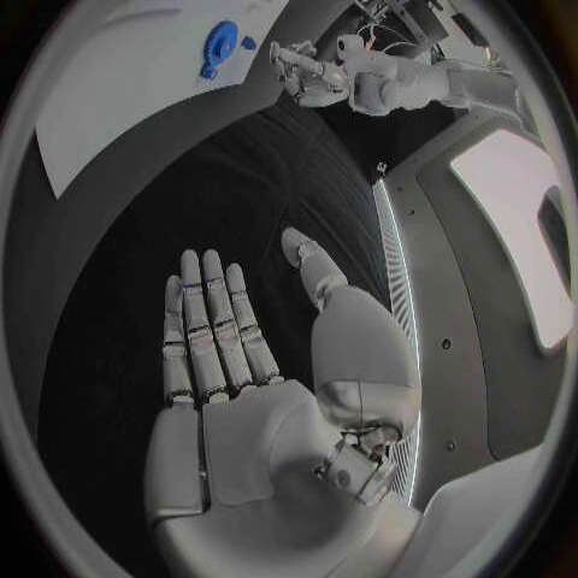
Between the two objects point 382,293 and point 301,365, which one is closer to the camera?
point 301,365

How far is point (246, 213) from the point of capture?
661 millimetres

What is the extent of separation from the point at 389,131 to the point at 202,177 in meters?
2.762

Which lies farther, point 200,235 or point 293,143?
point 293,143

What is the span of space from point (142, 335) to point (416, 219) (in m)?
2.403

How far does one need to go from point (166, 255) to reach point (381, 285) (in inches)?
60.99

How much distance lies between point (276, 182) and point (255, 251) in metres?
0.430

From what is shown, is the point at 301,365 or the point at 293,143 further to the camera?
the point at 293,143

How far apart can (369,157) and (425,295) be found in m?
2.035

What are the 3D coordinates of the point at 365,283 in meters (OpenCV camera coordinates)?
(0.609, -0.033, 1.137)

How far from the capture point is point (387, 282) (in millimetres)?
1465

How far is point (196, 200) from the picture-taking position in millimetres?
539

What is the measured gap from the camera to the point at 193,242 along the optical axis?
49.3 centimetres

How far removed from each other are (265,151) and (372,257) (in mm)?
1173

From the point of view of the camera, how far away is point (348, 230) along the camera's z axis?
4.013 feet

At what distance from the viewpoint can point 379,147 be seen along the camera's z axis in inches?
77.56

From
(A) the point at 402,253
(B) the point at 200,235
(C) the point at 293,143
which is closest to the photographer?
(B) the point at 200,235

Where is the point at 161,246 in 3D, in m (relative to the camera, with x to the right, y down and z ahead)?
(-0.390, -0.109, 0.424)

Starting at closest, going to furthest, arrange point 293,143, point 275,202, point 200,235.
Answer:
point 200,235
point 275,202
point 293,143

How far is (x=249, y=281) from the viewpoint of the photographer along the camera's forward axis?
1.905 feet

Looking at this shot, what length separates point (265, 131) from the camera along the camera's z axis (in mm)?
963

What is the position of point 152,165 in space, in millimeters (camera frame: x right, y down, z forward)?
(-226, -169, 191)

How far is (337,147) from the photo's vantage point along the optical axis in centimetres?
188.2
